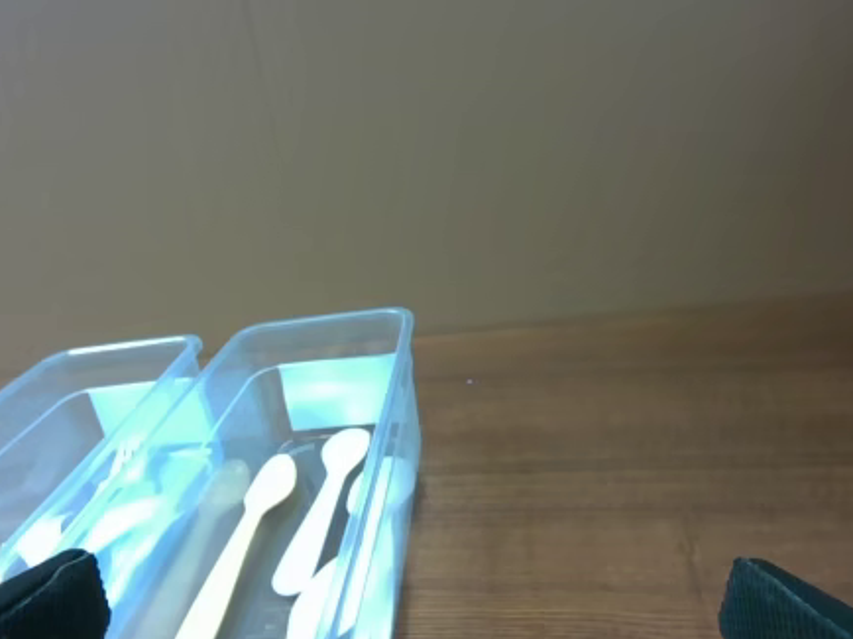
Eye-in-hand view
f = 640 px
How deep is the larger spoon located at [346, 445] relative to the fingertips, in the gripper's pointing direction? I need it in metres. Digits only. 0.323
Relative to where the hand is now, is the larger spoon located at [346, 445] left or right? left
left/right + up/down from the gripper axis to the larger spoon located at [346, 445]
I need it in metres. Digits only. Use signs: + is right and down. -0.050, 0.184
